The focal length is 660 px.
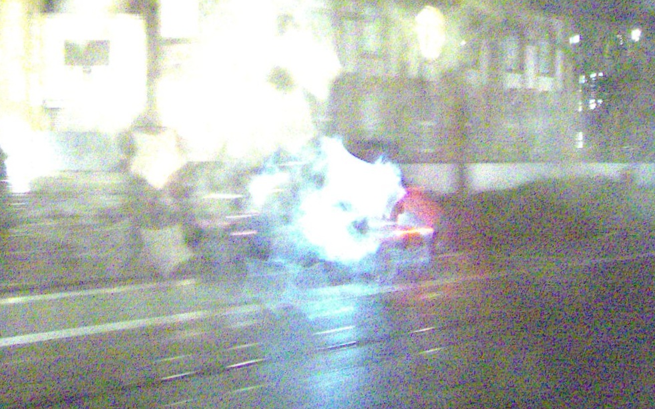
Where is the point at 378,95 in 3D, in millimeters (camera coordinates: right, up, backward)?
(1912, 4166, -26354)

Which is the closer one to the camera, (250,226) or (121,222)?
(250,226)

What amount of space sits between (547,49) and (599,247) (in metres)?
24.4

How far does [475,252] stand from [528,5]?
2468cm

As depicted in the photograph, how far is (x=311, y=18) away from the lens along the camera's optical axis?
24.1 metres

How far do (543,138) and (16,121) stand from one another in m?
26.4

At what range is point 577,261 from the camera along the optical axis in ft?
31.2

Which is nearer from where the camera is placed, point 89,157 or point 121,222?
point 121,222

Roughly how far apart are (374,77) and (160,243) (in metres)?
17.1

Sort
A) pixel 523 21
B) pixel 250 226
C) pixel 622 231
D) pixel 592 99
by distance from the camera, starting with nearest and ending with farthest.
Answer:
pixel 250 226, pixel 622 231, pixel 523 21, pixel 592 99

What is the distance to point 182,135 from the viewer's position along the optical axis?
17.5m

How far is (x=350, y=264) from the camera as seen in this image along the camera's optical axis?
342 inches

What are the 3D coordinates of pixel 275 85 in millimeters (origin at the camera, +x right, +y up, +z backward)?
(-1839, 4012, -22819)

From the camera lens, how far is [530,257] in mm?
9861

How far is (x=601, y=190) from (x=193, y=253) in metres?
10.4

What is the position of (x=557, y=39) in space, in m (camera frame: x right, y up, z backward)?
(10.88, 7.71, -33.39)

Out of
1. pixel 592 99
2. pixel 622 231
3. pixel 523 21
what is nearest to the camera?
pixel 622 231

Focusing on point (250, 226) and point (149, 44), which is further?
point (149, 44)

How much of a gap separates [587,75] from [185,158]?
27.1 meters

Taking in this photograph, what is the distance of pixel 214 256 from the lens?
945cm

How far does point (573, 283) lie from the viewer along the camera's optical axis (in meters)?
8.13

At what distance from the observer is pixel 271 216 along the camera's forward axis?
9.94 m

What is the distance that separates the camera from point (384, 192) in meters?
8.93
